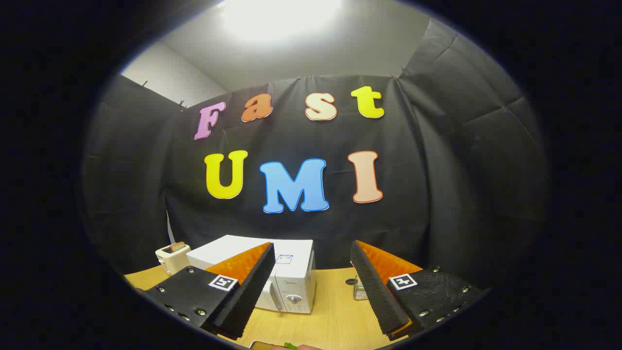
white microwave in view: yes
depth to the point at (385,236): 0.714 meters
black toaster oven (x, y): can't see any black toaster oven
